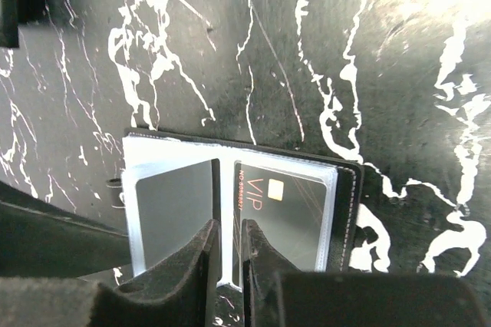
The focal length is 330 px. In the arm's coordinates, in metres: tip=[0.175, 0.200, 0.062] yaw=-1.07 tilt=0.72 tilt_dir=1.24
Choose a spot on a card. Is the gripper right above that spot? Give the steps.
Card: at (280, 199)
Going straight down, the gripper lands at: (274, 192)
Gap right in the image: about 0.004 m
Gap up in the image: about -0.003 m
Image right, in the arm's axes = (cos(yaw), sin(yaw)) = (cos(-1.07), sin(-1.07)) = (0.480, -0.877)
Image up, in the arm's axes = (-sin(yaw), cos(yaw)) = (0.877, 0.480)
Move = gap right * image right + gap up * image up = 0.004 * (0.480, -0.877) + (-0.003) * (0.877, 0.480) = (-0.001, -0.005) m
New position = tip + move = (0.175, 0.200) + (-0.001, -0.005) = (0.174, 0.195) m
Length of the move = sqrt((-0.001)^2 + (-0.005)^2) = 0.005 m
Lined up (within 0.02 m)? 0.005 < 0.02, so yes
